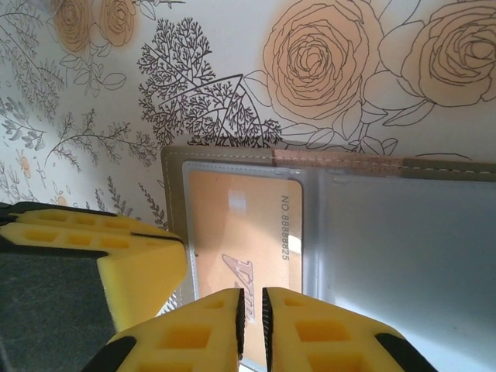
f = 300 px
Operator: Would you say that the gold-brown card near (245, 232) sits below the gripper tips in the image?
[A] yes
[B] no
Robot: B
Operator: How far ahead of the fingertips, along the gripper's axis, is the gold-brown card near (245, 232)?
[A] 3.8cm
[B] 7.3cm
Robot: A
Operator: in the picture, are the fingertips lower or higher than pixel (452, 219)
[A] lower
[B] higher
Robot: A
